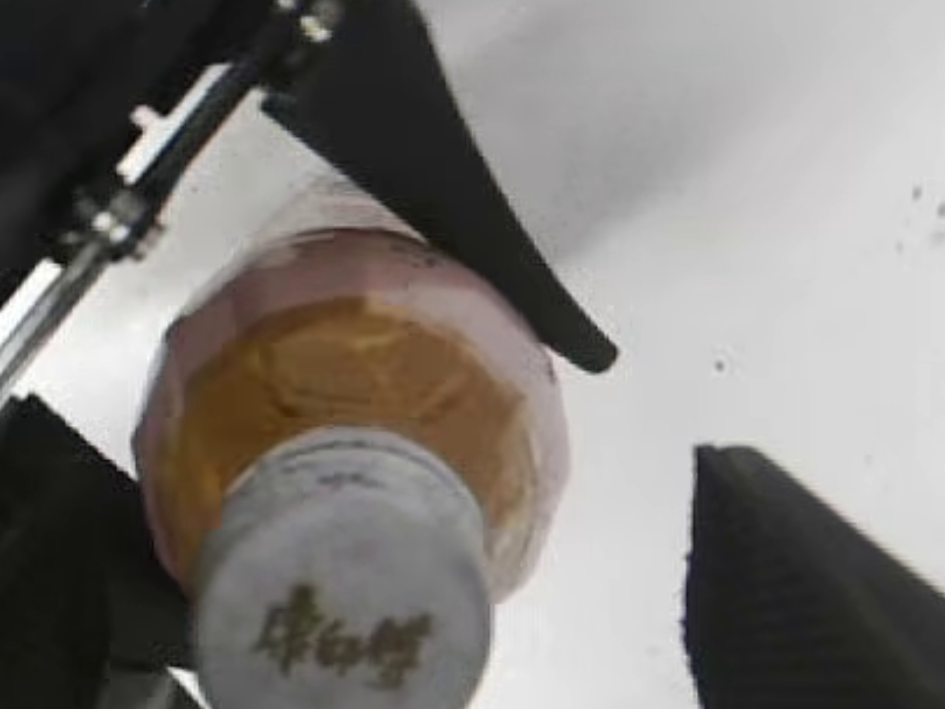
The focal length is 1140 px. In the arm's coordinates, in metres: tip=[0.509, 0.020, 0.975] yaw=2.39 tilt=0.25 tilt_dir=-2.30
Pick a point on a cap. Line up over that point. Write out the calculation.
Cap: pixel (341, 635)
Going straight down, the gripper lands at: (402, 539)
Offset right in the picture ~ -0.006 m
Offset up in the picture ~ -0.005 m
Picture right, in the arm's axes = (cos(yaw), sin(yaw)) = (cos(2.39), sin(2.39)) = (-0.731, 0.683)
Picture up, in the arm's axes = (-sin(yaw), cos(yaw)) = (-0.683, -0.731)
Move = offset right * picture right + offset up * picture up = -0.006 * (-0.731, 0.683) + (-0.005) * (-0.683, -0.731) = (0.008, 0.000) m
Goal = tip + move = (0.509, 0.020) + (0.008, 0.000) = (0.517, 0.020) m
Length of the move = sqrt(0.008**2 + 0.000**2) = 0.008 m
Lined up before the move (within 0.02 m)? 0.008 < 0.02, so yes
